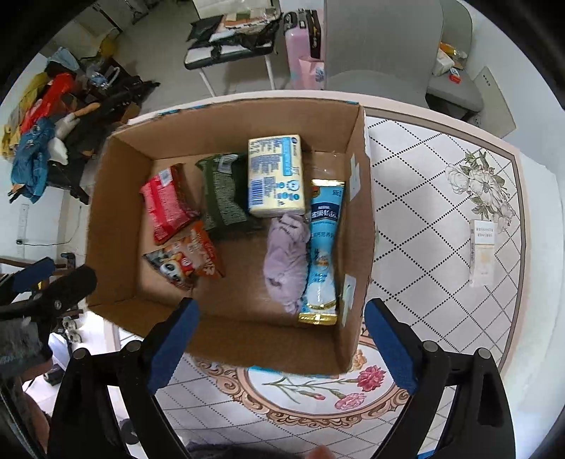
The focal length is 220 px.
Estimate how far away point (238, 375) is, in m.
0.273
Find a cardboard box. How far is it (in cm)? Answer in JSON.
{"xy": [244, 329], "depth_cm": 24.1}
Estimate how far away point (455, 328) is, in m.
0.233
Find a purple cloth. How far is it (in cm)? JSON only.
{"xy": [285, 268], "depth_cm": 22.0}
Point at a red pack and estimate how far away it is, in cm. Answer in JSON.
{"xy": [169, 211], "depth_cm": 26.2}
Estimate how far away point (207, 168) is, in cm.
24.3
